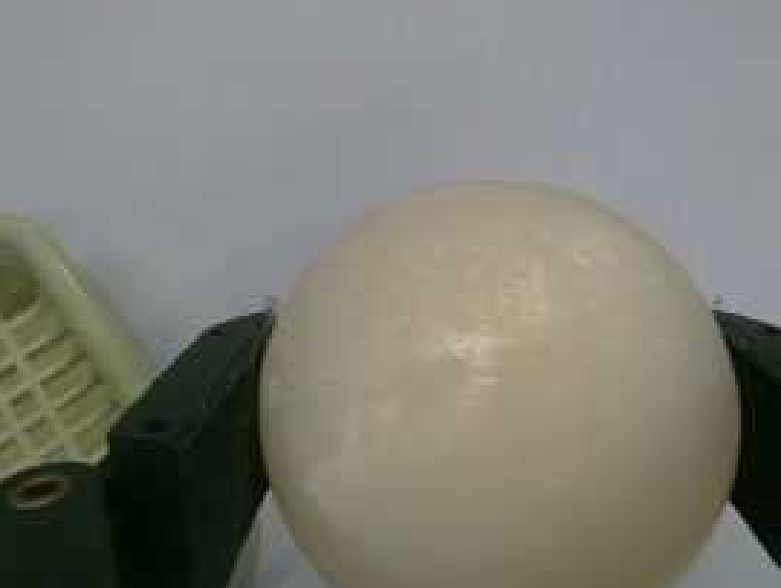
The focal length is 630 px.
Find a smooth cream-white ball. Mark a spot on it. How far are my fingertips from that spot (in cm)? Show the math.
Where the fingertips would meet: at (476, 357), depth ≈ 11.4 cm
Smooth cream-white ball: at (501, 392), depth ≈ 7.3 cm
Forward = object depth − fingertip depth = 7.3 − 11.4 = -4.1 cm
Right of the fingertips ≈ 0.0 cm
Down from the fingertips ≈ 0.1 cm
Straight-line distance = √(forward² + right² + down²) = √((-4.1)² + 0.0² + 0.1²) = 4.1 cm
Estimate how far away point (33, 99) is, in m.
0.23
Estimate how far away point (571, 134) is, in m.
0.23
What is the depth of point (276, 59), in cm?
24.4
